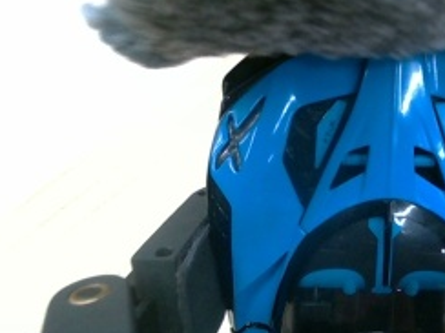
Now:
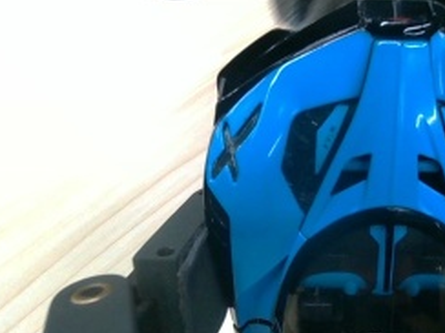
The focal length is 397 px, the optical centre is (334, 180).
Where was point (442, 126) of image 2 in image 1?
moved
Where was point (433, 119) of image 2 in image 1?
moved
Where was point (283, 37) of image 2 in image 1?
moved
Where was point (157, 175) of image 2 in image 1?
[119, 126]
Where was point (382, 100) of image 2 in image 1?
moved
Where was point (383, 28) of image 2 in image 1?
moved
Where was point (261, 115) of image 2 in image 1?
moved
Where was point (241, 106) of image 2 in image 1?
moved
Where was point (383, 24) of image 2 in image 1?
moved
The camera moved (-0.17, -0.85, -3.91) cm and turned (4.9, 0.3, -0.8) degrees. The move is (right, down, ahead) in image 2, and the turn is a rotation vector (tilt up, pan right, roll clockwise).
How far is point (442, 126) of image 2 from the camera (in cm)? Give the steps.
In image 1: it moved, so can't triangulate
Depth by eye ≈ 6.4 cm
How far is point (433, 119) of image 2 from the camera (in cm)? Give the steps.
In image 1: it moved, so can't triangulate
Depth by eye ≈ 6.4 cm
